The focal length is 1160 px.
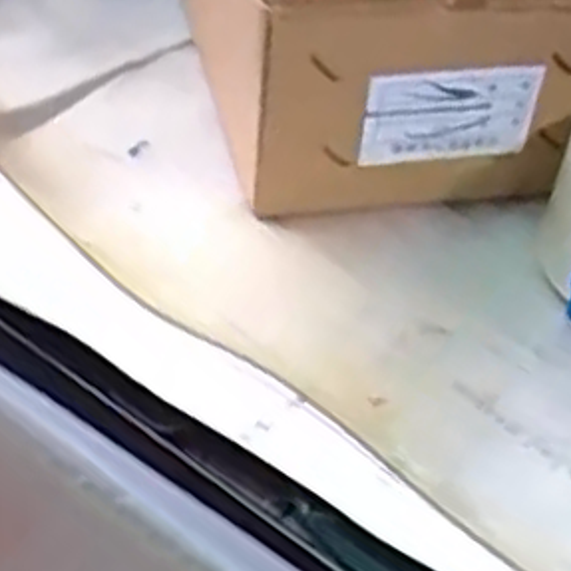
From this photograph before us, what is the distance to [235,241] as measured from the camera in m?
0.45

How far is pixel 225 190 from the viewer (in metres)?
0.48

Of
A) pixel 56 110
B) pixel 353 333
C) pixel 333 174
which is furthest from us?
pixel 56 110

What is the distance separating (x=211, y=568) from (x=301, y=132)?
27.2cm

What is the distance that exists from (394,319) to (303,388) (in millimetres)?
58

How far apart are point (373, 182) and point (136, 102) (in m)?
0.12

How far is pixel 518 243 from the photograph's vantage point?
45.6 centimetres

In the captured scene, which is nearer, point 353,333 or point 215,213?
point 353,333

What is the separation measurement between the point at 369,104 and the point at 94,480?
264 millimetres

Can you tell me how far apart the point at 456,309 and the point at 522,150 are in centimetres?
8.0

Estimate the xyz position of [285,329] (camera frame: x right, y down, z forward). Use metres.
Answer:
(0.000, 0.015, 0.409)

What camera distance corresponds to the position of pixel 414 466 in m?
0.36

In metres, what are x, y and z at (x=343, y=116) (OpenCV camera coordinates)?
(0.021, -0.063, 0.436)

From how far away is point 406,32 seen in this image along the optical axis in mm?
414

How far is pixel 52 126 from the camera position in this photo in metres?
0.50

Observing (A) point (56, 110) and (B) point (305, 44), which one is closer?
(B) point (305, 44)

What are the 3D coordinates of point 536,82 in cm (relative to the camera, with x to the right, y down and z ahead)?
(9.4, -7.6, 44.0)

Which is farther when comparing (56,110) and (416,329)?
(56,110)

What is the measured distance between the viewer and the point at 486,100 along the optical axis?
443 mm

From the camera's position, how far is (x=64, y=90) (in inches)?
21.07

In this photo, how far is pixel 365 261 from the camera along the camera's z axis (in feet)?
1.45

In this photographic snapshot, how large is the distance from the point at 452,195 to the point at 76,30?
21.0 centimetres

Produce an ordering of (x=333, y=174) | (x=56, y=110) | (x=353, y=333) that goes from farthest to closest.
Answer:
1. (x=56, y=110)
2. (x=333, y=174)
3. (x=353, y=333)
